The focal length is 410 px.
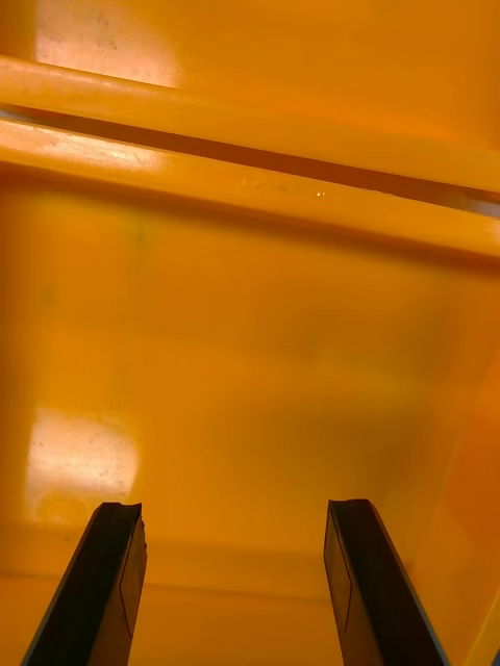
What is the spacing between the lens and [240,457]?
0.888 ft

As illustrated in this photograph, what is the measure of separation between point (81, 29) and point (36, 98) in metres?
0.077

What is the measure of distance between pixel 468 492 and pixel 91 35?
0.338 m

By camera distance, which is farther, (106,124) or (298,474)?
(298,474)

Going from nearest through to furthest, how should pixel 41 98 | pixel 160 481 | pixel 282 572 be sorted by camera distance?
pixel 41 98, pixel 160 481, pixel 282 572

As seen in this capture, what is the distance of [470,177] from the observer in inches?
6.30

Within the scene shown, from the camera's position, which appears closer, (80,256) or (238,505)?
(80,256)

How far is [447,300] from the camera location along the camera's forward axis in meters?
0.246

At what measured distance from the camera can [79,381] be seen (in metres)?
0.249

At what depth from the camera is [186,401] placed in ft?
0.842

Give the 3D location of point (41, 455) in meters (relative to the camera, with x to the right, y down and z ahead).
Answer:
(-0.128, 0.085, 0.262)

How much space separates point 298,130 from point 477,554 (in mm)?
268

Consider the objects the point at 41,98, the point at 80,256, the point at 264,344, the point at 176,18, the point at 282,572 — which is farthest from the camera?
the point at 282,572

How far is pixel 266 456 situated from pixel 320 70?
0.746 feet

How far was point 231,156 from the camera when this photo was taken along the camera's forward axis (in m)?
0.161

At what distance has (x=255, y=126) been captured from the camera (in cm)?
15.2

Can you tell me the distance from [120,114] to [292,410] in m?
0.191

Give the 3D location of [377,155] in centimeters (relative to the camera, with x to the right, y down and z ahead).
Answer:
(5.3, -6.4, 15.6)

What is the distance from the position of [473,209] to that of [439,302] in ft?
0.265

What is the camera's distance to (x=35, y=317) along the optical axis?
23.6 cm

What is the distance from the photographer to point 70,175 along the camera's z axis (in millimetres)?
170

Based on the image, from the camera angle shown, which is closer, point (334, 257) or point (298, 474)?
point (334, 257)

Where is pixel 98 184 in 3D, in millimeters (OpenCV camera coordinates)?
(-63, -61, 181)
